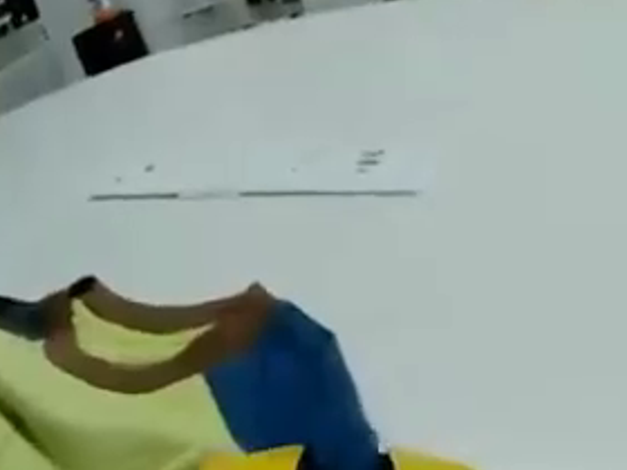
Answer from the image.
* **depth of the spot at 339,435:** 12.7 cm
* **camera proximity the spot at 359,251 vs the spot at 543,113:** the spot at 359,251
* **the spot at 359,251 ↔ the spot at 538,86 distance:** 21.1 cm
* **the spot at 142,444 depth:** 14.4 cm
